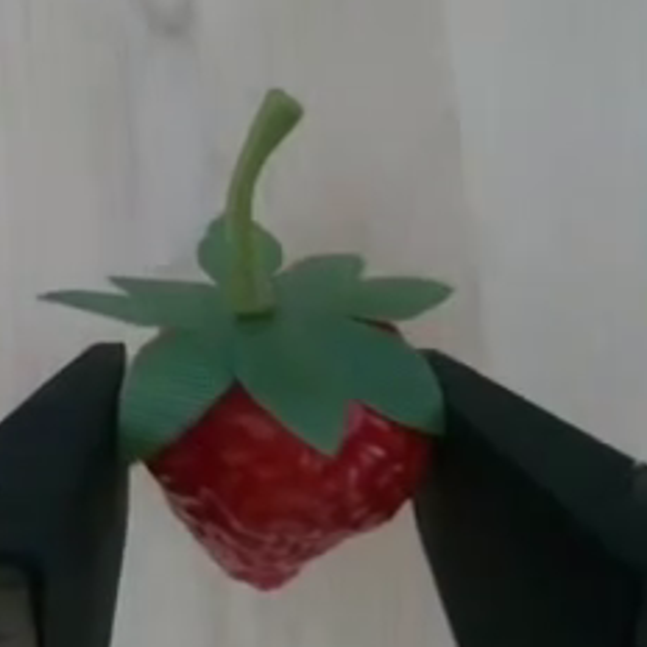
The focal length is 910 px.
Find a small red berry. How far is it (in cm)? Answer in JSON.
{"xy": [277, 481], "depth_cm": 9.2}
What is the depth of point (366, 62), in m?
0.168
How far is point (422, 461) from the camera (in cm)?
9.4
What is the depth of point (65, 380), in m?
0.094
